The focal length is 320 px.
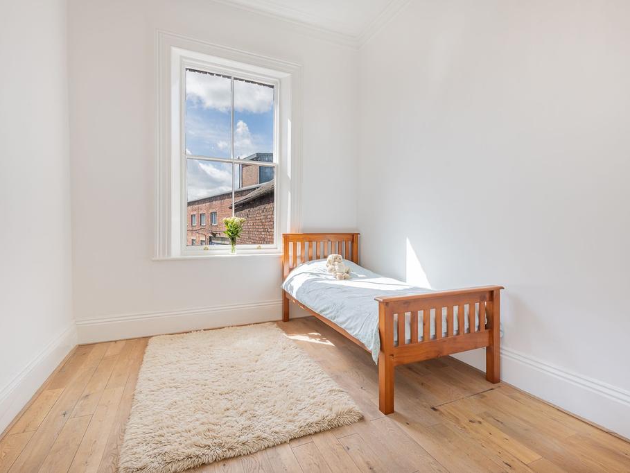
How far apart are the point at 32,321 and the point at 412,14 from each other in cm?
344

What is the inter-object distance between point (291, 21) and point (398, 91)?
50.4 inches

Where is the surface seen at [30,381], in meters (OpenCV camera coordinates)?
(-1.52, 0.78, 1.74)

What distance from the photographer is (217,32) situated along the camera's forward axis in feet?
9.32

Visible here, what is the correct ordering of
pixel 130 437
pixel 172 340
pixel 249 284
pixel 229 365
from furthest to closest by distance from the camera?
pixel 249 284
pixel 172 340
pixel 229 365
pixel 130 437

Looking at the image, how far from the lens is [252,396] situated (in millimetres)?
1678

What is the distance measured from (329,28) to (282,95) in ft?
2.67

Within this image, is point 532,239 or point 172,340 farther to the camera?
point 172,340

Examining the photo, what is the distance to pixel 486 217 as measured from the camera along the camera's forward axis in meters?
2.00

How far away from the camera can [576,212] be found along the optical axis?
1.54 metres

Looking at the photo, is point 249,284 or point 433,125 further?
point 249,284

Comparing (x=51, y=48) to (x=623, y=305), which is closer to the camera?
(x=623, y=305)

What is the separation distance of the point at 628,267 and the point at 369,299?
1200mm

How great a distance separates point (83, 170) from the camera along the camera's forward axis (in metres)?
2.45

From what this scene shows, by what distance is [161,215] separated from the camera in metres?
2.66

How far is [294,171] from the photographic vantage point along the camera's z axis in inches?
124

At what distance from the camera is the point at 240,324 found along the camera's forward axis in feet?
9.64

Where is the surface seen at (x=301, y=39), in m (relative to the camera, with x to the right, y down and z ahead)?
(-0.13, -1.95, 3.16)

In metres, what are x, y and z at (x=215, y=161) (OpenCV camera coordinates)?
(-0.94, -0.71, 3.02)

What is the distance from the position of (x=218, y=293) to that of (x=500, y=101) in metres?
2.58

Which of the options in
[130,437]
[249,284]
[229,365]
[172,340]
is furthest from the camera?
[249,284]

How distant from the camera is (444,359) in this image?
7.22 feet

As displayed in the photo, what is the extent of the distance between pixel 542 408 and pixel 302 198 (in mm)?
2384
